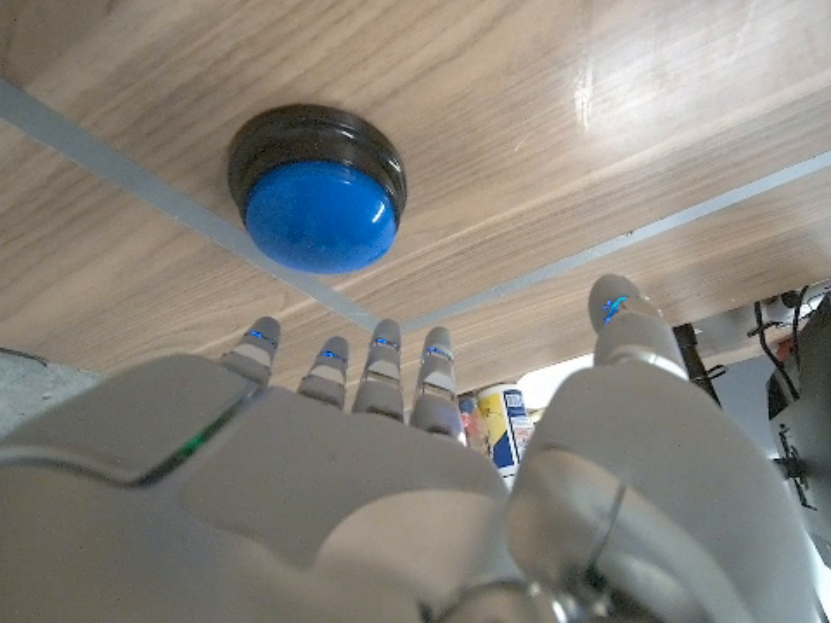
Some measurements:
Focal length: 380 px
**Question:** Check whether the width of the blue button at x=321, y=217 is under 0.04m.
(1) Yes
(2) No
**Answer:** 2

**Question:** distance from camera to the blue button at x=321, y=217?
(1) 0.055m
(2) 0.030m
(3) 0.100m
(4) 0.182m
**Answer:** 4

